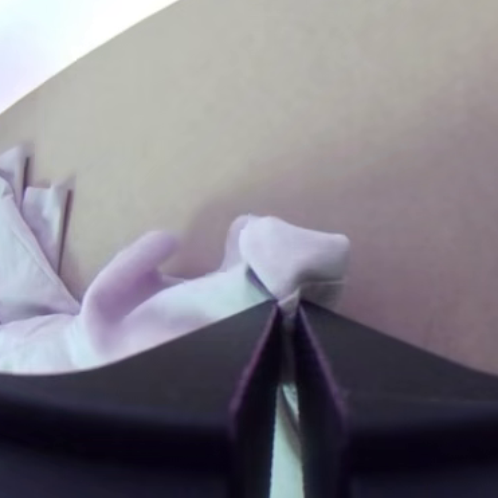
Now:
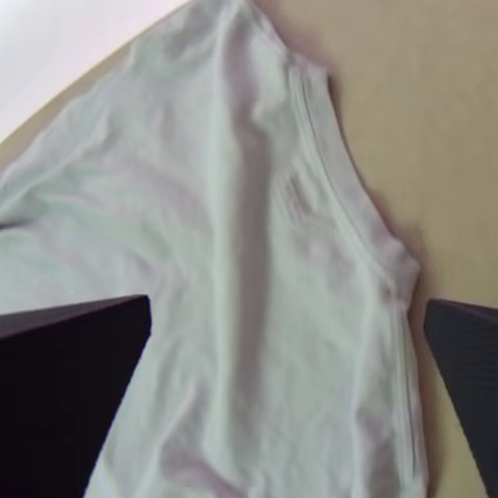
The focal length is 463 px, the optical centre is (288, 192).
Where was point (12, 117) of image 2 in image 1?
out of view
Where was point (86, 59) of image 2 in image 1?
[68, 50]
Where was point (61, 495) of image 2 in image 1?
on the gripper
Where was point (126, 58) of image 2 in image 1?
[109, 54]
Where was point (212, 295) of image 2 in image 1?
hidden
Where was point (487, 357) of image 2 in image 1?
on the gripper
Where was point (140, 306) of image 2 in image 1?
on the gripper
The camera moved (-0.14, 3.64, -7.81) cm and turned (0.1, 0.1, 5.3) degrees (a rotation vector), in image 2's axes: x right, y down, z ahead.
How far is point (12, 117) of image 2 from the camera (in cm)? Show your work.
Match in image 1: out of view, so can't triangulate
Depth by eye ~ 57.0 cm
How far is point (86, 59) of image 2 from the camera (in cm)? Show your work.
Match in image 1: (68, 50)
Lens distortion: too large to triangulate
Depth by eye ~ 53.4 cm
